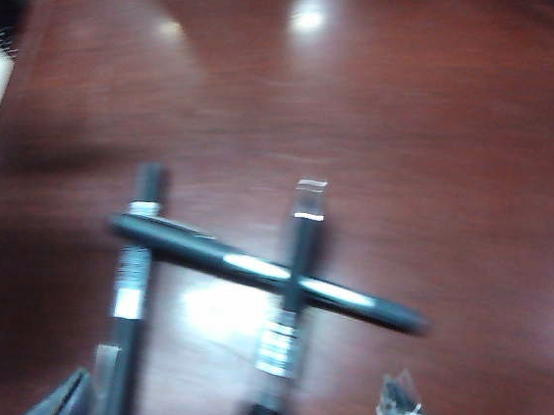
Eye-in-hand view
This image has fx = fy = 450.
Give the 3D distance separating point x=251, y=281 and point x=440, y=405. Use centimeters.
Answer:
around 9.0 centimetres
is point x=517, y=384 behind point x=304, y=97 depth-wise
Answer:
no
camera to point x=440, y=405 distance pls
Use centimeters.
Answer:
around 17.2 centimetres
